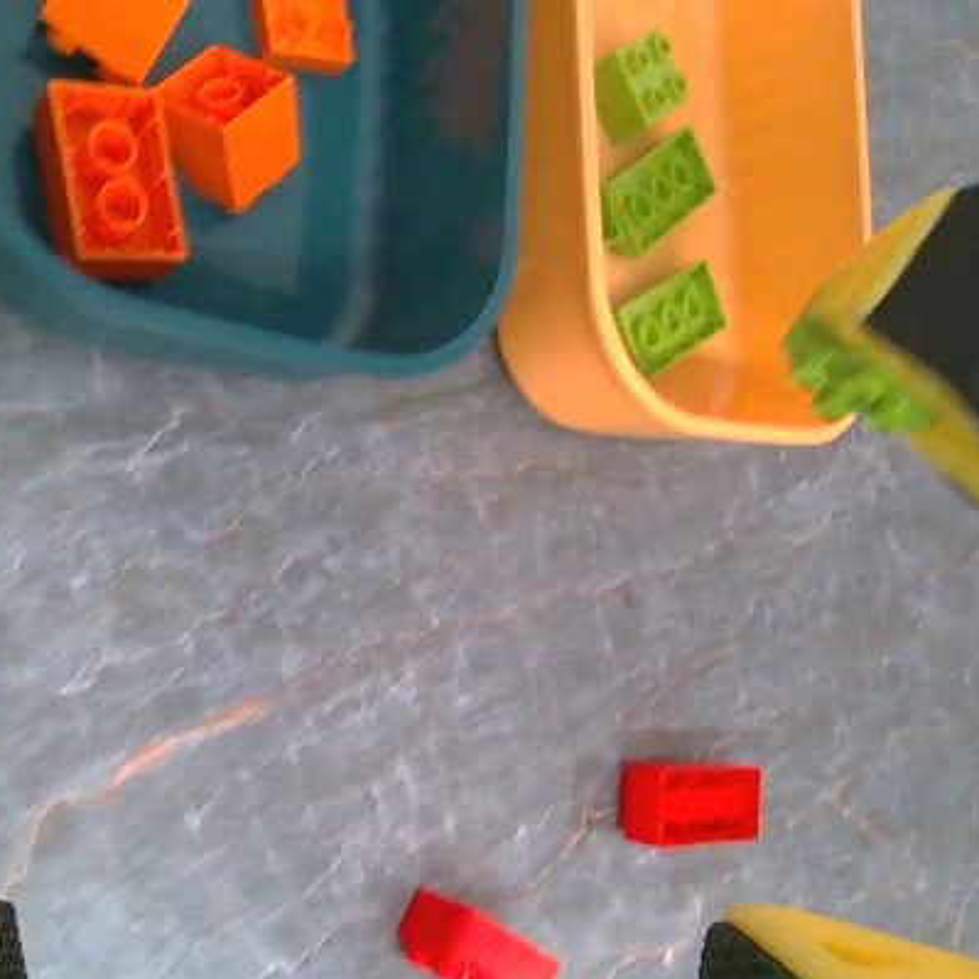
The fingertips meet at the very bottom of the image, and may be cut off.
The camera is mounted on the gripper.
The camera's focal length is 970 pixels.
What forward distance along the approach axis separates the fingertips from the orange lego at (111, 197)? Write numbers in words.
Twenty-two centimetres
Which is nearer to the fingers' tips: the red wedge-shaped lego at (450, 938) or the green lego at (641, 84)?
The red wedge-shaped lego
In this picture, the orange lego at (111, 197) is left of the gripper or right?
Left
